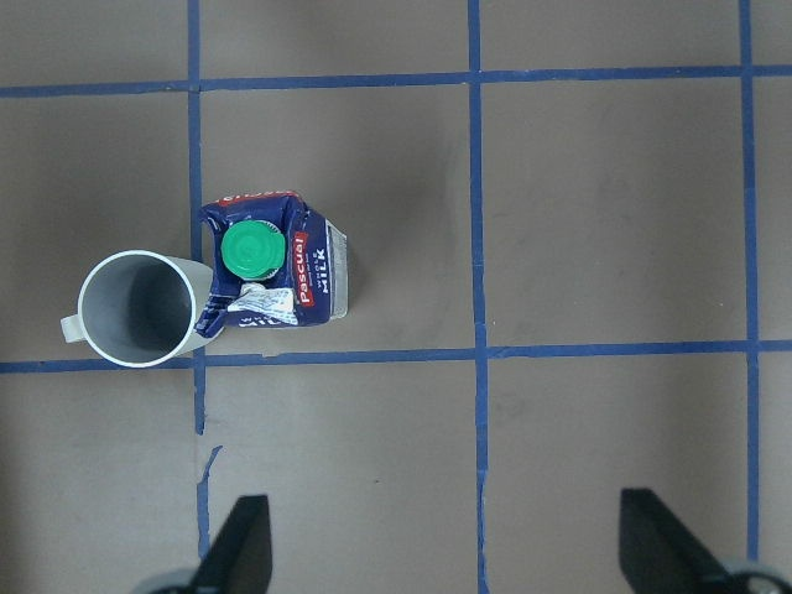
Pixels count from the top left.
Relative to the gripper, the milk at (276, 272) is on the left.
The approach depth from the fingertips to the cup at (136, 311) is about 32.5 centimetres.
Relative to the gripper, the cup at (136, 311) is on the left.
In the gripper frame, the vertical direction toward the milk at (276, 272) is up.
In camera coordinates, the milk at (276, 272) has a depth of 31.3 centimetres.
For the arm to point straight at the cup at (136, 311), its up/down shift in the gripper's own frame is 1.0 centimetres up.
